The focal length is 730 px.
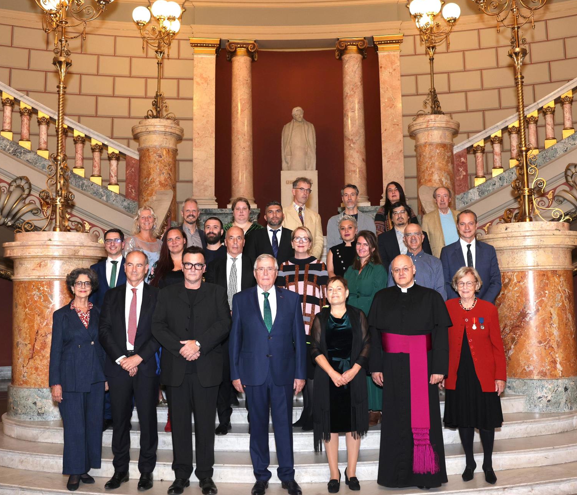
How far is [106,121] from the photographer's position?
11.6 meters

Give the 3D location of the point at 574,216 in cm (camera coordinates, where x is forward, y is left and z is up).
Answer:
(753, -295, 32)

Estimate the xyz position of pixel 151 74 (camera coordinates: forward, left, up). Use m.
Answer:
(11.79, 2.23, 2.81)

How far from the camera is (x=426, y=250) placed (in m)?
5.82

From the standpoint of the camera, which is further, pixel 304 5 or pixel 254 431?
pixel 304 5

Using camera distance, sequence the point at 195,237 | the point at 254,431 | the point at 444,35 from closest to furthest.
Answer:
the point at 254,431, the point at 195,237, the point at 444,35

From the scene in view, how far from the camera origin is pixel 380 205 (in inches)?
449

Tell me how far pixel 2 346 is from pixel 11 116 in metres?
4.06

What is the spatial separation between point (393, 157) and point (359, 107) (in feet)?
3.13

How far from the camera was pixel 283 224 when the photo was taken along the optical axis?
604cm

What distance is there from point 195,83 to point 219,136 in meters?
0.95

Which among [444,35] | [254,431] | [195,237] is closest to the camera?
[254,431]

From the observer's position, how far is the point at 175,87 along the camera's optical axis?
38.6 ft

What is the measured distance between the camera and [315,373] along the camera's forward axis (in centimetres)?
436

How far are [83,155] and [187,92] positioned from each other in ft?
6.41

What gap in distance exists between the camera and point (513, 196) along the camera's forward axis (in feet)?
26.6

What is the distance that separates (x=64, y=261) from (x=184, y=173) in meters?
6.14

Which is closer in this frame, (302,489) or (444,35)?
(302,489)

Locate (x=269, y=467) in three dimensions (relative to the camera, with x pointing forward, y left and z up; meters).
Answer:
(4.55, 0.11, -1.35)

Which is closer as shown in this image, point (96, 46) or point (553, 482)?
point (553, 482)

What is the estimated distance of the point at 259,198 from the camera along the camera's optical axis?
12206 mm

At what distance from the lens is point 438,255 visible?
640cm

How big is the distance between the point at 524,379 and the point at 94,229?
4969 mm
